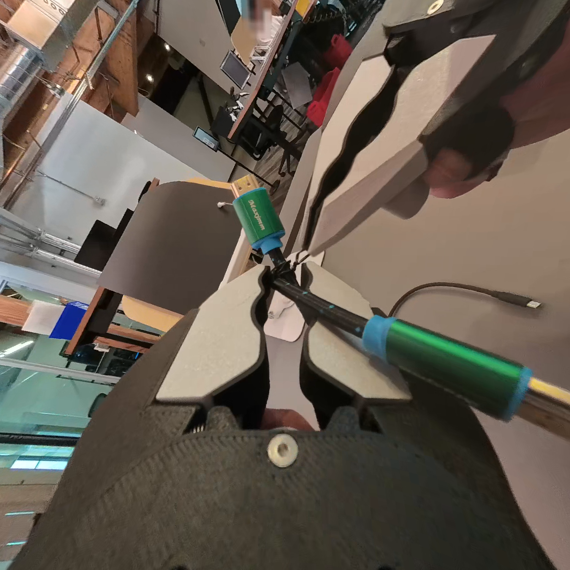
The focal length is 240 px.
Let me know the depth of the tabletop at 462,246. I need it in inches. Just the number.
11.5
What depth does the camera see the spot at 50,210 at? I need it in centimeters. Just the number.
357.4
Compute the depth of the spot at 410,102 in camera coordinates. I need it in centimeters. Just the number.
9.9
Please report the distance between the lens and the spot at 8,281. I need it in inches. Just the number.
115.6
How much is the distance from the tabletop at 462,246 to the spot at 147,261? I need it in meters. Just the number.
0.564
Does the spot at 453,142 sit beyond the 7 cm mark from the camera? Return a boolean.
true
